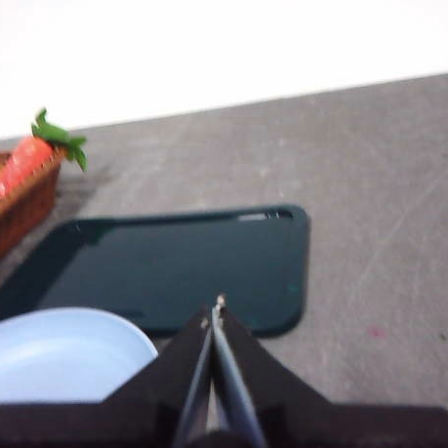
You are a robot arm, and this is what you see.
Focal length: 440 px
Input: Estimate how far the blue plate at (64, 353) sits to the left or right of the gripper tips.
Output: 106 mm left
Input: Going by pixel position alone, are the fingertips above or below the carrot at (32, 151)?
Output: below
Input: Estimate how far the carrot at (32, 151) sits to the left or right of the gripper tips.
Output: 197 mm left
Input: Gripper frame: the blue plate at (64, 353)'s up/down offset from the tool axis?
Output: 124 mm down
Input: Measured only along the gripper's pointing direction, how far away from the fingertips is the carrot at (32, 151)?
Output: around 372 mm
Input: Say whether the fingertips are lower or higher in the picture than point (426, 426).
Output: higher
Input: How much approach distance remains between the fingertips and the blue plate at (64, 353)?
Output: around 150 mm
